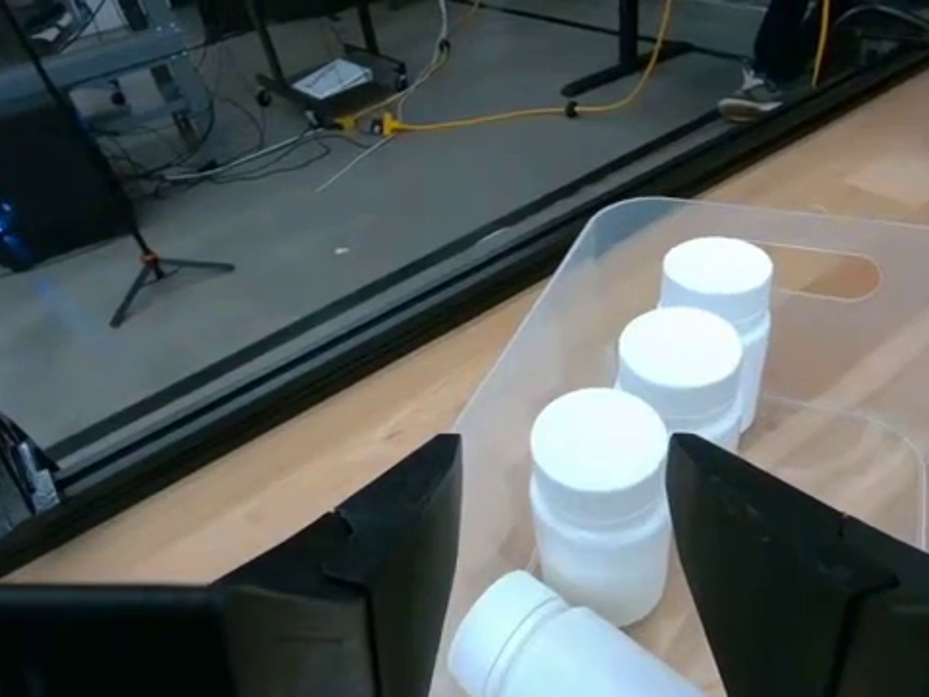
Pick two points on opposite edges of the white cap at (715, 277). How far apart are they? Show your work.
True size: about 3.6 cm
Opposite edges: (663, 270), (771, 286)
Size in pixels = sqrt((771 - 663)^2 + (286 - 270)^2) = 109 px
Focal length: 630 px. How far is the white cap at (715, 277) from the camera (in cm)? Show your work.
Distance from the camera = focal length * true size / size in pixels = 630 * 3.6 / 109 = 20.8 cm
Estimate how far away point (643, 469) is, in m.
0.164
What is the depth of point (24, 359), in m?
1.859
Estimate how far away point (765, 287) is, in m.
0.211
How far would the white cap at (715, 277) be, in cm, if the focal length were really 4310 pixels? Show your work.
Distance from the camera = focal length * true size / size in pixels = 4310 * 3.6 / 109 = 142.3 cm
